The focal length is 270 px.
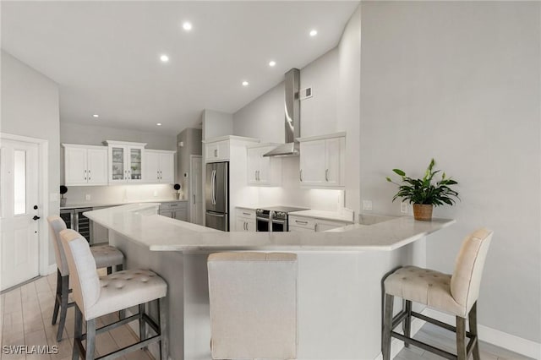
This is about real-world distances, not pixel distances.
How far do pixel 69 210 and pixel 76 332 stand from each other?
13.4 feet

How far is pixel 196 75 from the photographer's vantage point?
14.7ft

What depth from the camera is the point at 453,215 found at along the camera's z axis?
8.53ft

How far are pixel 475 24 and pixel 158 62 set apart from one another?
390 cm

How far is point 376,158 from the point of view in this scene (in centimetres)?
309

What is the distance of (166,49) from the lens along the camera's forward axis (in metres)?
3.71

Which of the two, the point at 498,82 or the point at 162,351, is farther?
the point at 498,82

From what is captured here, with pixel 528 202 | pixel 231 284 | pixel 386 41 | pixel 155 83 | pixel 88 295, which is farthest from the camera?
pixel 155 83

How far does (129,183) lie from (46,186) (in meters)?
2.17

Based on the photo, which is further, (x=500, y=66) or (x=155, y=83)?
(x=155, y=83)

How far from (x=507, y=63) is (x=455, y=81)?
1.25 ft

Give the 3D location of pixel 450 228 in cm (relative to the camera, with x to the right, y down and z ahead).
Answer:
(179, 48, 264)

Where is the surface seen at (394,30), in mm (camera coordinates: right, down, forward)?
(1375, -1656, 2943)

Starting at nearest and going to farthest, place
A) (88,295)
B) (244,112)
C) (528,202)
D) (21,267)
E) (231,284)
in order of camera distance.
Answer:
(231,284) → (88,295) → (528,202) → (21,267) → (244,112)

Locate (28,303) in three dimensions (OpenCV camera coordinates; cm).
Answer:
(-281, 144, 308)

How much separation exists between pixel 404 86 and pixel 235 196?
11.4ft

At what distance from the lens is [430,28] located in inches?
106

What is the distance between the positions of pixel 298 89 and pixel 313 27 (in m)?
1.24

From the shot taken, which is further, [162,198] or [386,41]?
[162,198]

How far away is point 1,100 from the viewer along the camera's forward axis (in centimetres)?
331

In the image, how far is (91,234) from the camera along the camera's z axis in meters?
5.49

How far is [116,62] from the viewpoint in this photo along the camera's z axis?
385 cm

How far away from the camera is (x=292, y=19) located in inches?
134
